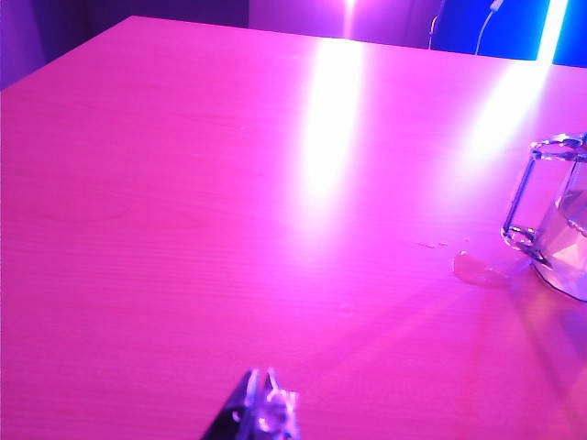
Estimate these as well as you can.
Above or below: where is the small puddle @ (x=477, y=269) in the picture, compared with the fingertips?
above
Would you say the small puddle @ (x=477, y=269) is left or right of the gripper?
right
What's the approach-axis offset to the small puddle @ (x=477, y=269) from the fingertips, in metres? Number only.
0.196
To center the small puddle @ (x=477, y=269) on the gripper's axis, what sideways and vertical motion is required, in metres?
right: 0.141; down: 0.106
